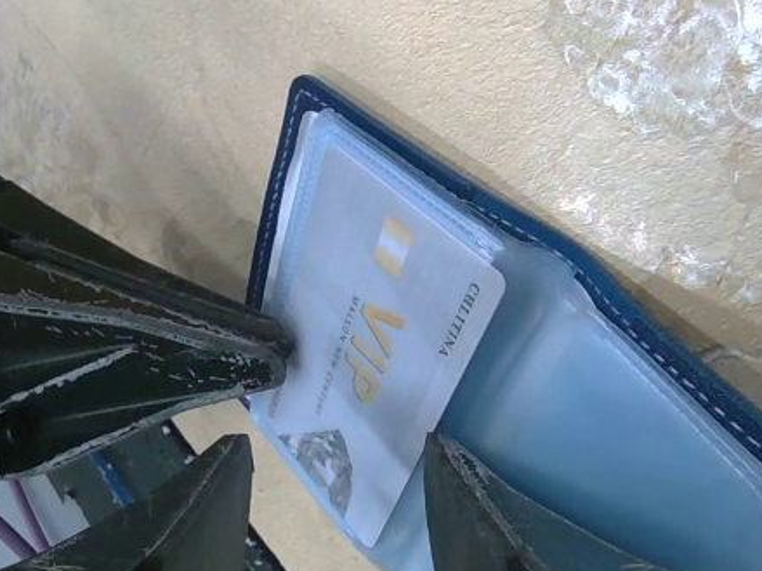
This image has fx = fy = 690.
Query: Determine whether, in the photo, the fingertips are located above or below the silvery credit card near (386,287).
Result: Below
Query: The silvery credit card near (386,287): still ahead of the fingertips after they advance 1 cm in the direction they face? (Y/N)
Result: Y
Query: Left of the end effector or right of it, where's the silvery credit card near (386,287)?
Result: Right
